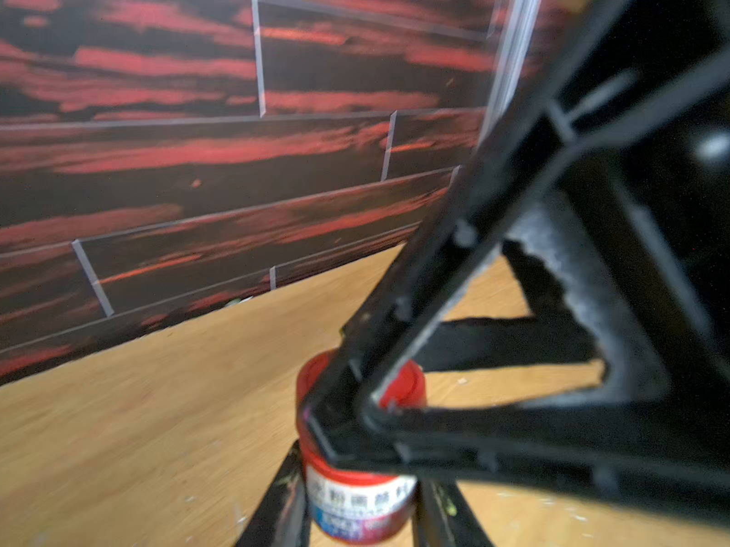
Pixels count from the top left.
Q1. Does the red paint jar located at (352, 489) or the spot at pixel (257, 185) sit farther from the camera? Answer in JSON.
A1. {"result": "spot at pixel (257, 185)"}

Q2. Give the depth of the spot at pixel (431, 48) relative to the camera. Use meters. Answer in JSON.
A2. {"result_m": 0.493}

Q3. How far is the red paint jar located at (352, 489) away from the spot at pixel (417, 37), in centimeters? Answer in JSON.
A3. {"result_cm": 55.7}

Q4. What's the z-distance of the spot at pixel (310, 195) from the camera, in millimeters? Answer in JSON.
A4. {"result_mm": 482}

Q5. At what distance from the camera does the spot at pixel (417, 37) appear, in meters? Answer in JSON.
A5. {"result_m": 0.468}

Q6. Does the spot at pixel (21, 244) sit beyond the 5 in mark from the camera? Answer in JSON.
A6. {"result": true}

